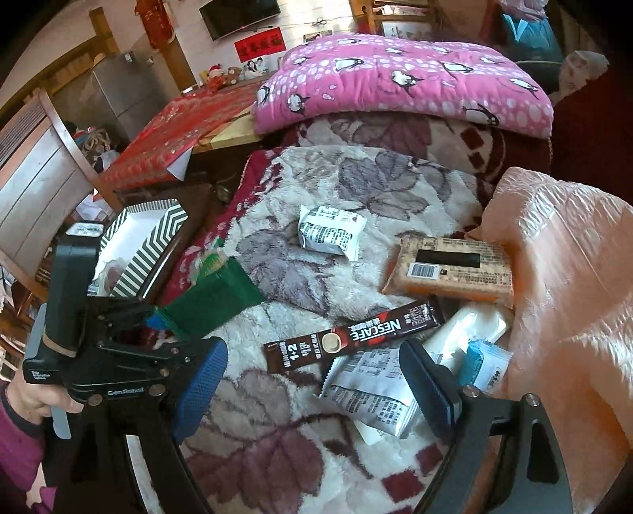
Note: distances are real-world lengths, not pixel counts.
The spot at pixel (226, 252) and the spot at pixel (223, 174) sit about forty-nine centimetres from each other.
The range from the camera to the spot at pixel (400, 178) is thirty centimetres.
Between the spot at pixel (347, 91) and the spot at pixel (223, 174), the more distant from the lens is the spot at pixel (223, 174).
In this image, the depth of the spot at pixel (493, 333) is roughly fifteen centimetres.
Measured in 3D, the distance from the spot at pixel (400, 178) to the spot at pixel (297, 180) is fourteen centimetres.
